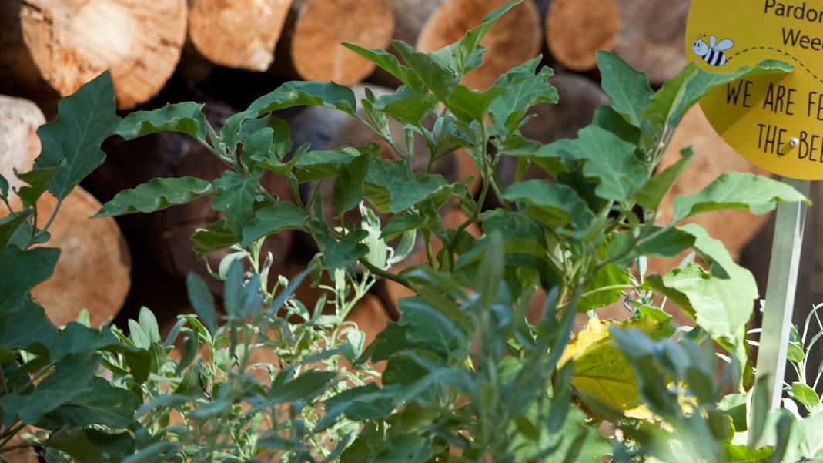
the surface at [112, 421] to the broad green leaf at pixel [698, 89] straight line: 1.5 feet
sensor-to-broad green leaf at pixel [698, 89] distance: 4.2 feet
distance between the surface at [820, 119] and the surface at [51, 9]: 2.4 feet
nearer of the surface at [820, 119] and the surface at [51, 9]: the surface at [820, 119]
